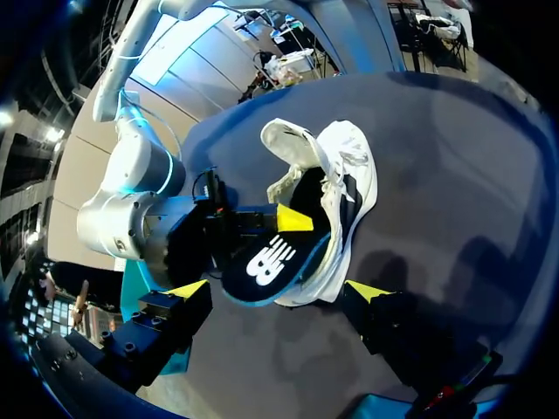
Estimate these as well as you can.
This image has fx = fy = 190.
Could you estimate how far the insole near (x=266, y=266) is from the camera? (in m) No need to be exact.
0.14 m
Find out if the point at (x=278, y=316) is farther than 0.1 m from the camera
yes
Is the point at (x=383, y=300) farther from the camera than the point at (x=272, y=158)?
no
